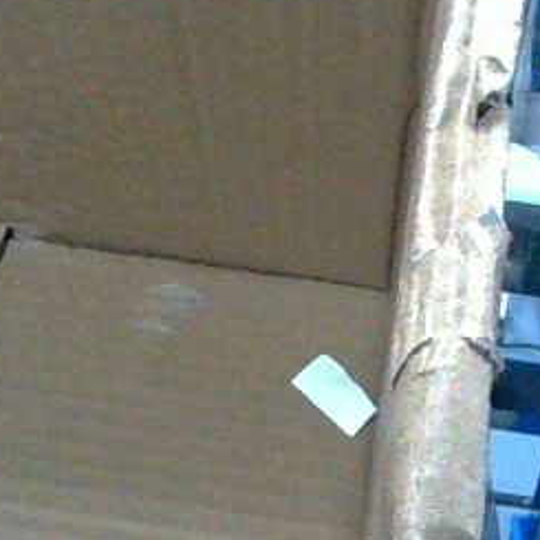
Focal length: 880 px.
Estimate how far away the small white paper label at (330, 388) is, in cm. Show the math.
Real size ~ 3.0 cm
Opposite edges: (307, 365), (366, 425)
Size in pixels = sqrt((366 - 307)**2 + (425 - 365)**2) = 84 px
Distance = focal length * real size / size in pixels = 880 * 3.0 / 84 = 31.4 cm
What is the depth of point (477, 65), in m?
0.104
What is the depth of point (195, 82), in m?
0.256
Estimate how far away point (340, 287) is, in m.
0.325
